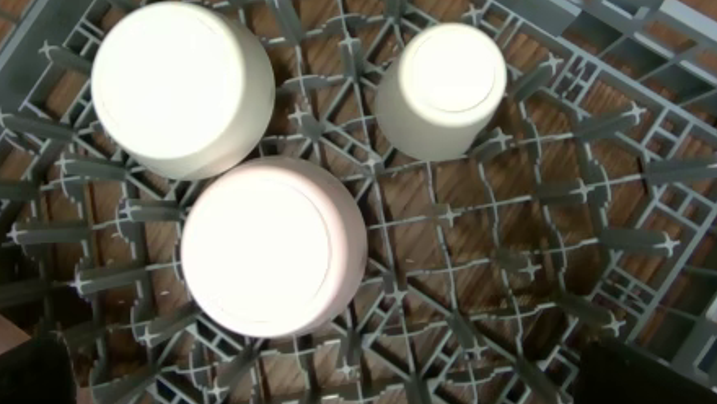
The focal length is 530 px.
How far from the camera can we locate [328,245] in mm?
302

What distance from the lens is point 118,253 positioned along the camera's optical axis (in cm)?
39.9

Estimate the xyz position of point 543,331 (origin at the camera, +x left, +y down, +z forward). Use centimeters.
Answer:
(-12.7, 8.9, 38.1)

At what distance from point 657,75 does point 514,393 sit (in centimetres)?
23.5

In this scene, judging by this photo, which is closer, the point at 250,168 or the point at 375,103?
the point at 250,168

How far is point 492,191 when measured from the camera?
38.5 cm

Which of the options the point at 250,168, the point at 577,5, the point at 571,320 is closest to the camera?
the point at 250,168

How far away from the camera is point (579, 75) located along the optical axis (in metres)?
0.382

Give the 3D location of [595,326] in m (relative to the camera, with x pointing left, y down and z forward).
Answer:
(-0.142, 0.075, 0.333)

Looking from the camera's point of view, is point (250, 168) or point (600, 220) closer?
point (250, 168)

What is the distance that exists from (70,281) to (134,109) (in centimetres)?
16.8

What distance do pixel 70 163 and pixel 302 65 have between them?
0.567ft

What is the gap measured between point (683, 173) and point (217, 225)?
0.969ft

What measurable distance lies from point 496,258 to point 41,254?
334mm

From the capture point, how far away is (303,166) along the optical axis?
323mm

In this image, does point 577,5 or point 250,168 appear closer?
point 250,168

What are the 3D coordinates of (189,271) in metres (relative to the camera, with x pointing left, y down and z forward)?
(0.098, 0.040, 0.304)

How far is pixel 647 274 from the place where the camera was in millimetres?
375

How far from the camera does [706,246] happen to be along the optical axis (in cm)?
37.2

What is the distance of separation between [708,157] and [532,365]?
0.568 feet

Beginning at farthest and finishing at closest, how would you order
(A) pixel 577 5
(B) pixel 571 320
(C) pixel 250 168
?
(B) pixel 571 320 → (A) pixel 577 5 → (C) pixel 250 168

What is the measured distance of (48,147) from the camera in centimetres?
39.1

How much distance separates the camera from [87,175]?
0.344 metres
